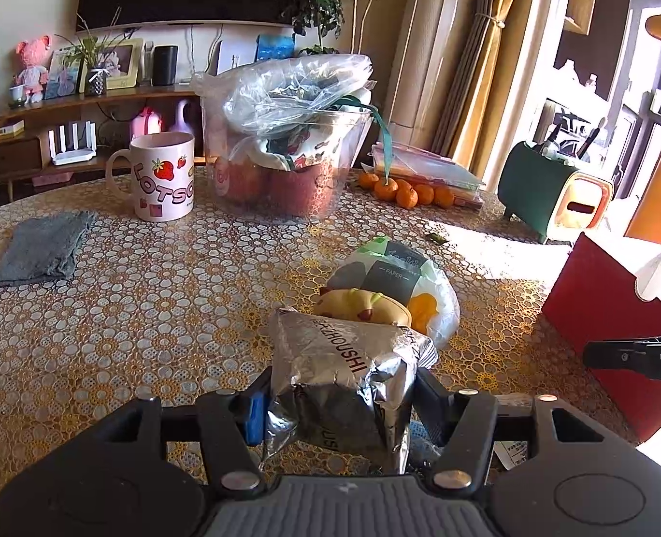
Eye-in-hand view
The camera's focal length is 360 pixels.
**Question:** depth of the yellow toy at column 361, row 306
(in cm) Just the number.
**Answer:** 26.1

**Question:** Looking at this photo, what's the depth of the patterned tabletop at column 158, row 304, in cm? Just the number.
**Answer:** 29.4

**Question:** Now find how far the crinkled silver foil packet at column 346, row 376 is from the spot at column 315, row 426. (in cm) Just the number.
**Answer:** 2.2

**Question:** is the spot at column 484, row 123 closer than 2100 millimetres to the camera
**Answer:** yep

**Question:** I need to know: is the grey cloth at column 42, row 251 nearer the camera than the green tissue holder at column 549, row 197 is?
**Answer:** yep

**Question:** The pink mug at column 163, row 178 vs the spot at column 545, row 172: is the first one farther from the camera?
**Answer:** nope

